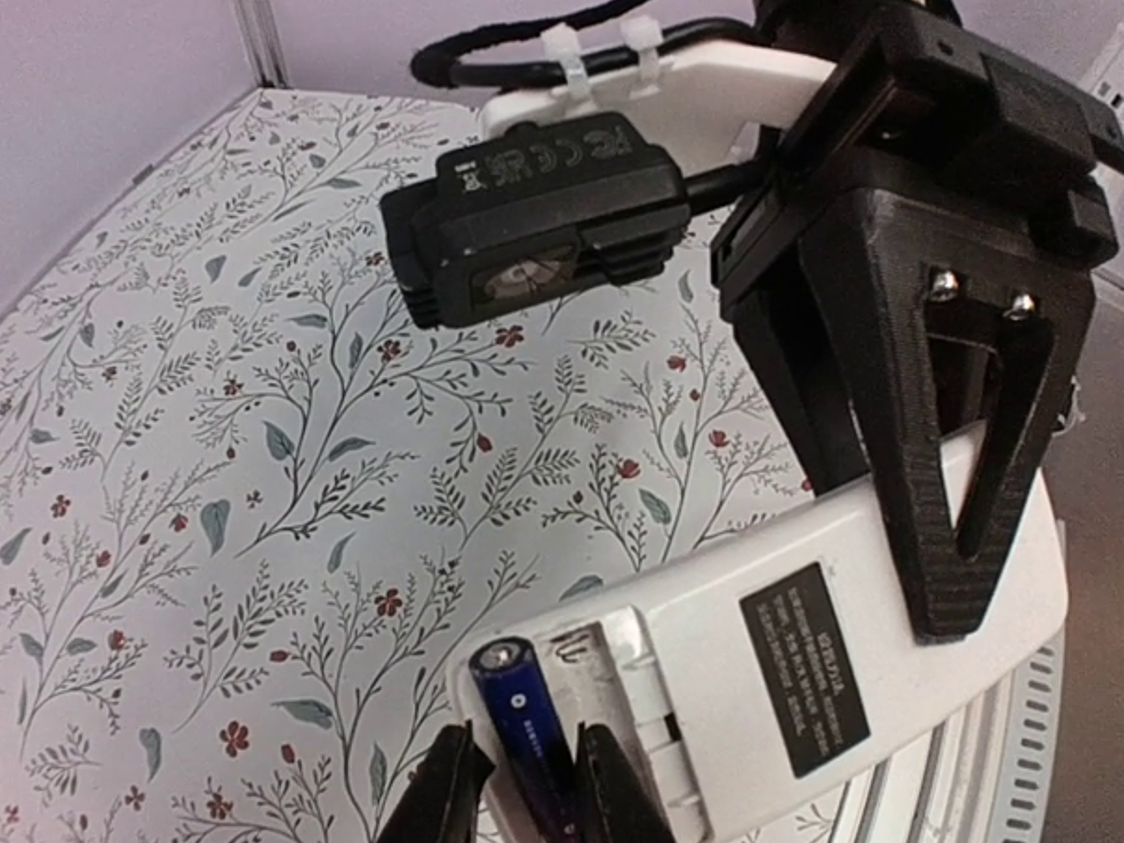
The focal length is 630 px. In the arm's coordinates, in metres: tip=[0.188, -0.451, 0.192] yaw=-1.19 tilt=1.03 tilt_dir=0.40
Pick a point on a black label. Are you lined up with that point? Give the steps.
Black label: pixel (791, 618)
Spot straight below the gripper: (525, 755)
Offset right in the image ≈ 0.045 m
Offset up in the image ≈ 0.021 m
Image right, in the arm's axes = (cos(yaw), sin(yaw)) = (cos(-1.19), sin(-1.19)) = (0.372, -0.928)
Image up, in the arm's axes = (-sin(yaw), cos(yaw)) = (0.928, 0.372)
Move = offset right × image right + offset up × image up = 0.045 × (0.372, -0.928) + 0.021 × (0.928, 0.372) = (0.036, -0.034) m
Target = tip + move = (0.188, -0.451) + (0.036, -0.034) = (0.224, -0.485) m
Distance to move = √(0.036² + (-0.034)²) = 0.050 m
Lined up (within 0.02 m)? 0.050 ≥ 0.02, so no
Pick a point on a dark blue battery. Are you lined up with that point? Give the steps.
Dark blue battery: pixel (505, 669)
Spot straight below the gripper: (525, 755)
Offset right in the image ≈ -0.003 m
Offset up in the image ≈ 0.013 m
Image right, in the arm's axes = (cos(yaw), sin(yaw)) = (cos(-1.19), sin(-1.19)) = (0.372, -0.928)
Image up, in the arm's axes = (-sin(yaw), cos(yaw)) = (0.928, 0.372)
Move = offset right × image right + offset up × image up = -0.003 × (0.372, -0.928) + 0.013 × (0.928, 0.372) = (0.011, 0.008) m
Target = tip + move = (0.188, -0.451) + (0.011, 0.008) = (0.199, -0.443) m
Distance to move = √(0.011² + 0.008²) = 0.014 m
Lined up (within 0.02 m)? 0.014 < 0.02, so yes
